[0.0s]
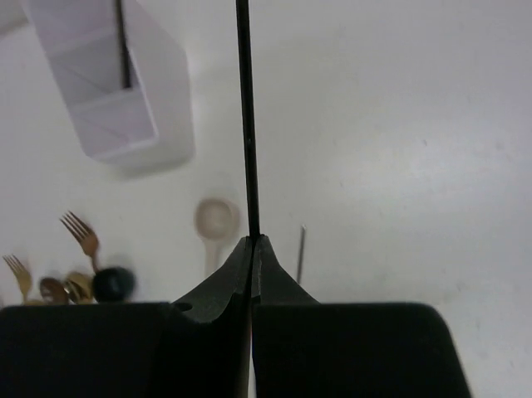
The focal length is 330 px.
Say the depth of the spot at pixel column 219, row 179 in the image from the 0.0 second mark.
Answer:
Approximately 37.1 centimetres.
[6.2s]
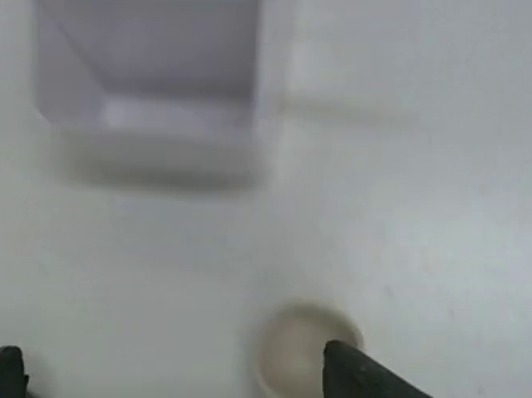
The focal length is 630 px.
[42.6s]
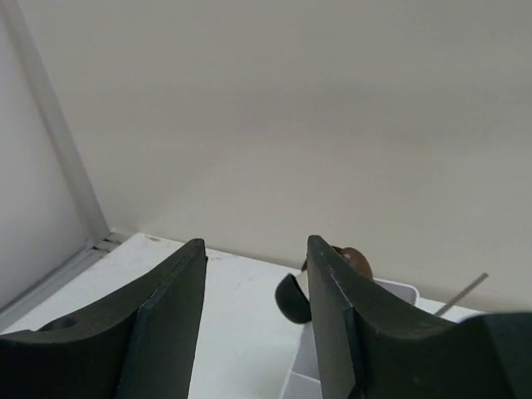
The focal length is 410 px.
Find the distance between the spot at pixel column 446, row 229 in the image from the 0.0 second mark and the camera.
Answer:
About 29.6 centimetres from the camera.
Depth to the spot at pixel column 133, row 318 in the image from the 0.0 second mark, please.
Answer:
That's 3.3 centimetres.
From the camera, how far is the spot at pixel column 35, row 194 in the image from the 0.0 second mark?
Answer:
Roughly 45.6 centimetres from the viewpoint.
